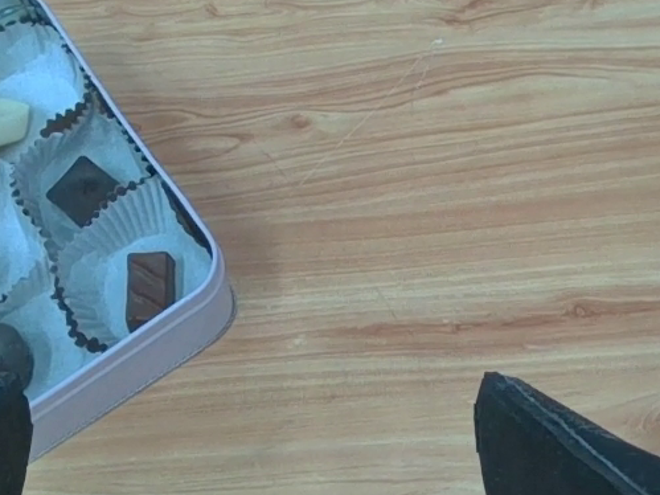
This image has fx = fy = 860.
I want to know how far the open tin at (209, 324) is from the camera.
around 0.365 m
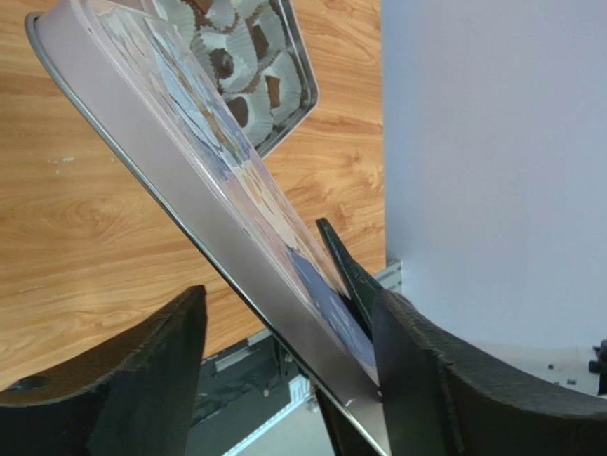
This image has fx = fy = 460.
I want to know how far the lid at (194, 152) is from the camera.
around 0.121 m
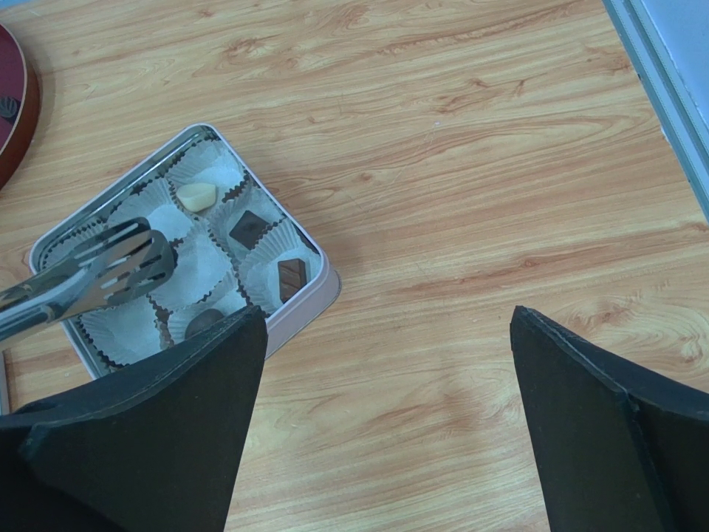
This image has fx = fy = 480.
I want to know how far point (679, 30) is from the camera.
around 0.441 m
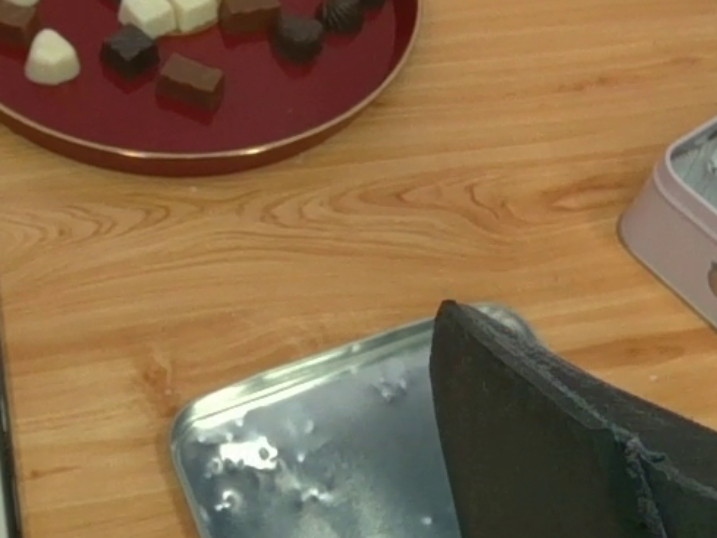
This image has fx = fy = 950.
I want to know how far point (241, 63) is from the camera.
around 0.556 m
